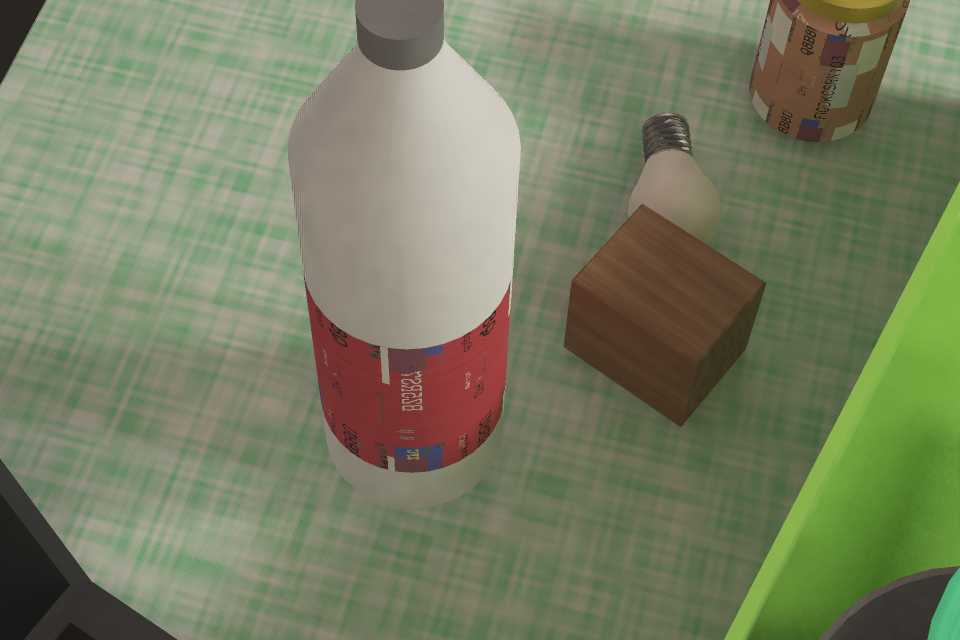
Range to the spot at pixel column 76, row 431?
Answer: approx. 0.819 meters
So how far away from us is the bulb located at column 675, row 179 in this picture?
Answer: approx. 0.845 meters
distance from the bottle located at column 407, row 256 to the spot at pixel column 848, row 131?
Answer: approx. 0.388 meters
